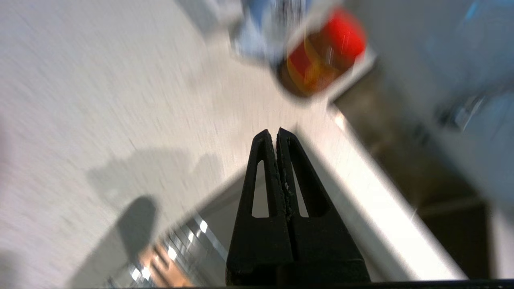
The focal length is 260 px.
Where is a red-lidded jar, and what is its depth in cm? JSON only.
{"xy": [316, 62], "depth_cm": 35.2}
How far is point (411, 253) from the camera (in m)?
0.39
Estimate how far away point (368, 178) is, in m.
0.42
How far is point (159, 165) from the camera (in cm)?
24.8
